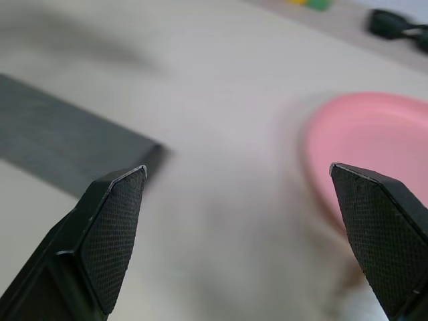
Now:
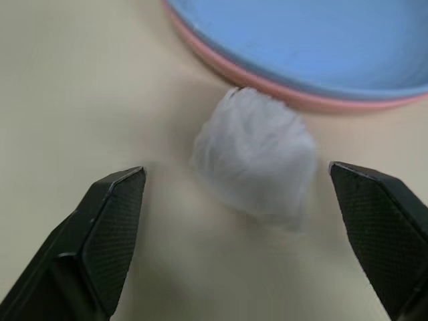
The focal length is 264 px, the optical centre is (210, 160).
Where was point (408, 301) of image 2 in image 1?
on the gripper
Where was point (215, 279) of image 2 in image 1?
out of view
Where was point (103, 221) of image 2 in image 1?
on the gripper
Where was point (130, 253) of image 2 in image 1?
on the gripper
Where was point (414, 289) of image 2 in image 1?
on the gripper
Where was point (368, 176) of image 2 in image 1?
on the gripper
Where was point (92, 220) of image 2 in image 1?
on the gripper
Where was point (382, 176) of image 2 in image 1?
on the gripper
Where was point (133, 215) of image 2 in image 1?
on the gripper
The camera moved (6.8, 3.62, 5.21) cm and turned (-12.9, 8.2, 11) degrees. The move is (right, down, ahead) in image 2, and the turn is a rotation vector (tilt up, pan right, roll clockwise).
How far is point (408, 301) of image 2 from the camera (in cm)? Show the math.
In image 1: it moves with the camera, so can't triangulate
Depth by eye ≈ 6.1 cm
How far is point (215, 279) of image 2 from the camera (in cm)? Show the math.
In image 1: out of view, so can't triangulate
Depth by eye ≈ 10.0 cm
